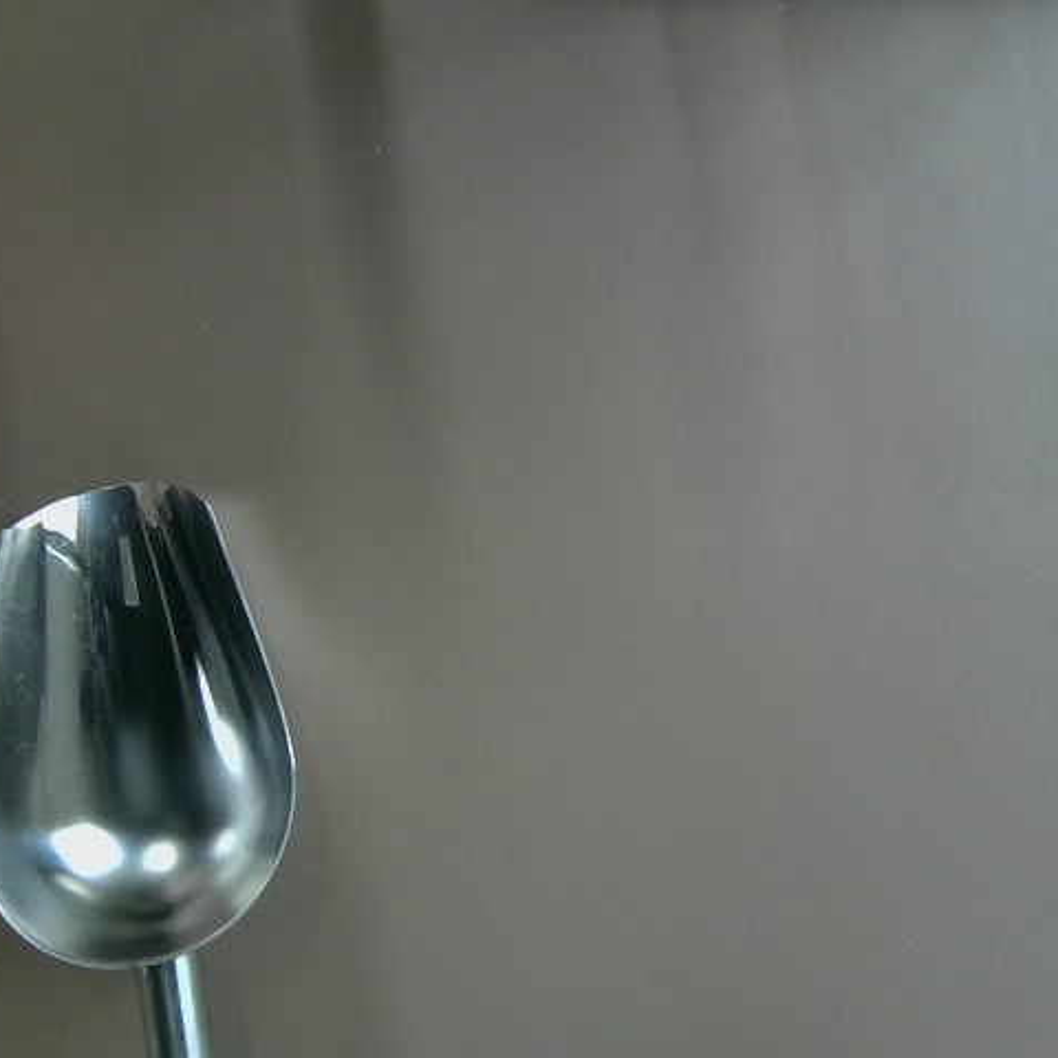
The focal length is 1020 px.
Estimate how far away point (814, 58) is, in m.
0.354
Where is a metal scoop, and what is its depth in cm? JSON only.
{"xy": [133, 750], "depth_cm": 31.4}
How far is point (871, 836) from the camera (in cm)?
36.0
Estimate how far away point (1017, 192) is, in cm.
36.0
